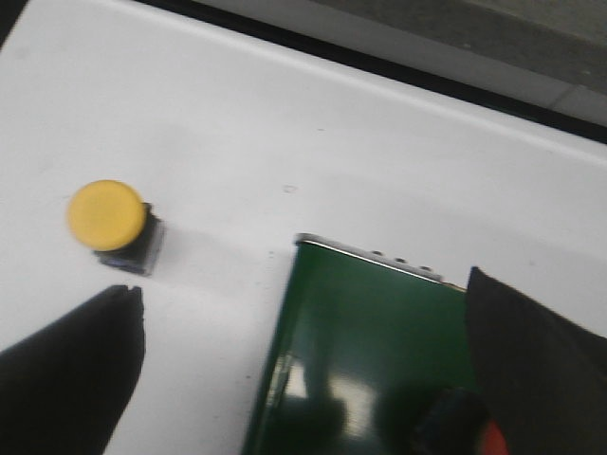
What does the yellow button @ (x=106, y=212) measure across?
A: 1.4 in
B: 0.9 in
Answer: A
